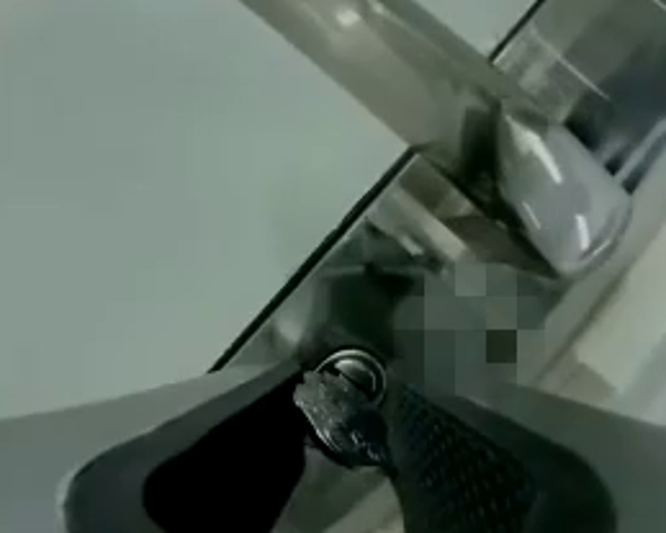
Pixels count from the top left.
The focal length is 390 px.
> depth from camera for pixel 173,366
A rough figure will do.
About 15 centimeters from the camera.
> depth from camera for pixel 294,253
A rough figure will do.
About 13 centimeters from the camera.
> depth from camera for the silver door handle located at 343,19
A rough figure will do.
About 6 centimeters from the camera.
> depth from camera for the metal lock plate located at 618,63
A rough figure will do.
About 11 centimeters from the camera.
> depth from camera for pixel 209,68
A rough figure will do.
About 13 centimeters from the camera.
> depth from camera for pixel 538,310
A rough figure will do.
About 12 centimeters from the camera.
